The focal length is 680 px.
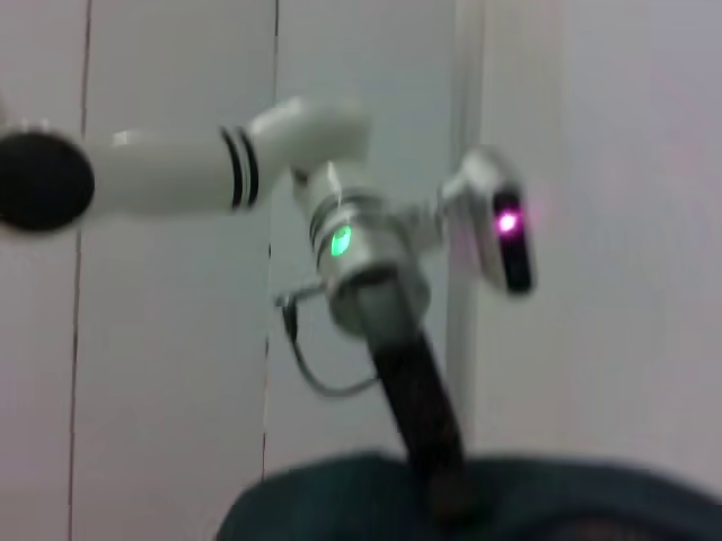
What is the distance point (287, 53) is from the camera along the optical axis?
142.9 cm

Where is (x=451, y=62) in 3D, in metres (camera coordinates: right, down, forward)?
(0.168, -0.428, 1.393)

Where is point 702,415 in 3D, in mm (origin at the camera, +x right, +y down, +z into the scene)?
(313, 134, 648)

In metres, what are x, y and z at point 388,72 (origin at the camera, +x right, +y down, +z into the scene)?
(0.041, -0.412, 1.406)

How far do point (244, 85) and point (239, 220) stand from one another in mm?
283

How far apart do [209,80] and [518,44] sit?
651 millimetres

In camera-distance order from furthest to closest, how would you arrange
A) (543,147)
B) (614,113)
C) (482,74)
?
1. (482,74)
2. (543,147)
3. (614,113)

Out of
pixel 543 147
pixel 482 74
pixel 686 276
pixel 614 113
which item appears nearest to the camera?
pixel 686 276

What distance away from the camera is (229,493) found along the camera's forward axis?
1408mm

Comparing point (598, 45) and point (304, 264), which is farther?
point (304, 264)

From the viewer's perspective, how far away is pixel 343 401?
1.38m

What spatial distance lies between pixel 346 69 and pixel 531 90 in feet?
1.61

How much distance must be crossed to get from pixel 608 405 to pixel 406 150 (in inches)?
28.93

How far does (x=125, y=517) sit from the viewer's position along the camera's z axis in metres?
1.40

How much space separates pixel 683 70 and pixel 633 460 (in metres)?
0.41

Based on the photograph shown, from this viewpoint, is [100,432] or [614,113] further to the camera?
[100,432]

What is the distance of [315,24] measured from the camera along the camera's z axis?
4.714 ft

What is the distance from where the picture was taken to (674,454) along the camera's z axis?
685 mm

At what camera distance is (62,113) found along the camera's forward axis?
1.39 metres

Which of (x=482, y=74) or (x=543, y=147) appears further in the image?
(x=482, y=74)

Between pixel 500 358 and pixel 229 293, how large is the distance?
1.896ft

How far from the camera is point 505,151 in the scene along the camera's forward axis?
1145mm

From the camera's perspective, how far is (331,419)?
1.38m
